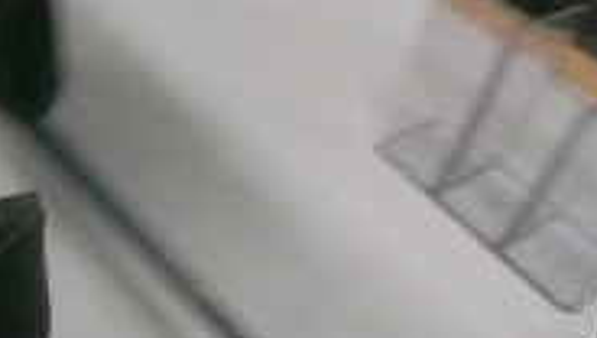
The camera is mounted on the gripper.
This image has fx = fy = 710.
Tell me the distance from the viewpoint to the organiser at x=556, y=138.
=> Depth: 29.1 cm.
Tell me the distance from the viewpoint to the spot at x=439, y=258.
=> Depth: 32.1 cm.
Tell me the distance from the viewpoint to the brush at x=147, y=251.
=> Depth: 28.3 cm.
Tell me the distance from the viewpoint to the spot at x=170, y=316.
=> Depth: 26.3 cm.
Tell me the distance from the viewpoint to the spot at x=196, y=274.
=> Depth: 28.1 cm.
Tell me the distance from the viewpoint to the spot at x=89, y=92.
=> Depth: 35.1 cm.
